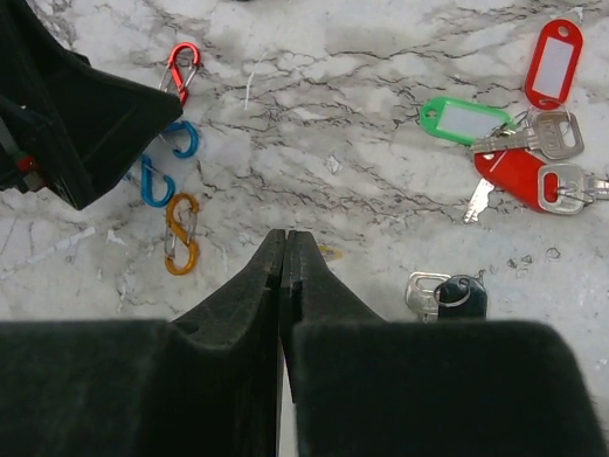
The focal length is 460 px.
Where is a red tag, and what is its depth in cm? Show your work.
Position in the image: (549, 75)
Endpoints: (541, 109), (566, 20)
Size in the image = sqrt((566 - 541)^2 + (109 - 20)^2) = 92 px
Real size: about 4.9 cm
Distance from the camera = focal length * real size / size in the image = 460 * 4.9 / 92 = 24.5 cm
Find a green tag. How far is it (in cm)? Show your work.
Position in the image: (449, 118)
Endpoints: (420, 111), (492, 129)
Size in the image = sqrt((492 - 420)^2 + (129 - 111)^2) = 74 px
Real size: about 3.9 cm
Distance from the camera = focal length * real size / size in the image = 460 * 3.9 / 74 = 24.2 cm
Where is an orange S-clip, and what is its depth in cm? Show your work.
Position in the image: (173, 232)
Endpoints: (181, 193), (181, 275)
Size in the image = 275 - 193 = 82 px
Real size: about 5.1 cm
Distance from the camera = focal length * real size / size in the image = 460 * 5.1 / 82 = 28.6 cm
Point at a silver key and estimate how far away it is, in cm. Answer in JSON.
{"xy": [579, 191], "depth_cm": 21.4}
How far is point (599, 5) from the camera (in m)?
0.235
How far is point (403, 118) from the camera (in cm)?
25.7
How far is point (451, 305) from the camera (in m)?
0.221
